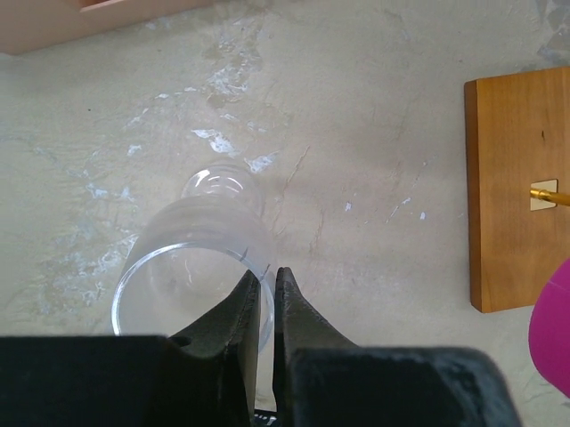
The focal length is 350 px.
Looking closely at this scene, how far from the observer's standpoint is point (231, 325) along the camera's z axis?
8.4cm

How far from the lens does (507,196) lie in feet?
0.990

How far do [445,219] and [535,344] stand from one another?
0.188 metres

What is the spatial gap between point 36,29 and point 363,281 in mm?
325

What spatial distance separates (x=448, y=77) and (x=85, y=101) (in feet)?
0.996

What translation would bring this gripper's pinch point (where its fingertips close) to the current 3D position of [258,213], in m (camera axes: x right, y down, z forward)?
(-0.019, -0.028, 0.160)

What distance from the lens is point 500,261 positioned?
0.315 metres

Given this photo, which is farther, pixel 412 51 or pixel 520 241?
pixel 520 241

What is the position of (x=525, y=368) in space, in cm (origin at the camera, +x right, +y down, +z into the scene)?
(25.3, 16.3, 36.7)

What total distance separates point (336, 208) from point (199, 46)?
0.176 metres

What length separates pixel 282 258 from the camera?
0.320m

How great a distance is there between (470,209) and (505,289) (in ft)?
0.274

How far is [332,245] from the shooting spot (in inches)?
12.63

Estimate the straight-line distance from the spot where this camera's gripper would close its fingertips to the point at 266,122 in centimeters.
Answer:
17.9

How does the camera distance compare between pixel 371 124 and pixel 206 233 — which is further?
pixel 371 124

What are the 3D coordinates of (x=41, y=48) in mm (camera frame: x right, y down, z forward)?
(-194, -131, 268)

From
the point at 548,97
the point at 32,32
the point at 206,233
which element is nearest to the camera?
the point at 206,233

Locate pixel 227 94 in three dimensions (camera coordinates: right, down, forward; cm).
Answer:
(-5.1, -10.1, 28.6)

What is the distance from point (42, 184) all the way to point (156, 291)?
0.210 metres

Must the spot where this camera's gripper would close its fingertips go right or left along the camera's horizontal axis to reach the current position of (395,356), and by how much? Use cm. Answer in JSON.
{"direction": "right", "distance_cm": 1.9}

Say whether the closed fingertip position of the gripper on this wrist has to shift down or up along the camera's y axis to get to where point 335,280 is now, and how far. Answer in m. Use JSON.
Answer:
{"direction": "down", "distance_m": 0.036}

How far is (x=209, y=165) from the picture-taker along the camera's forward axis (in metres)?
0.297

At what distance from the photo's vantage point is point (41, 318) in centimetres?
31.7

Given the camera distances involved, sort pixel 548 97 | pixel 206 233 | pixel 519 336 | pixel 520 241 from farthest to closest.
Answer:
pixel 519 336 > pixel 520 241 > pixel 548 97 > pixel 206 233

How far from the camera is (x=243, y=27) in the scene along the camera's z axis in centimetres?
27.5

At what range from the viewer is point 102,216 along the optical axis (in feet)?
0.985
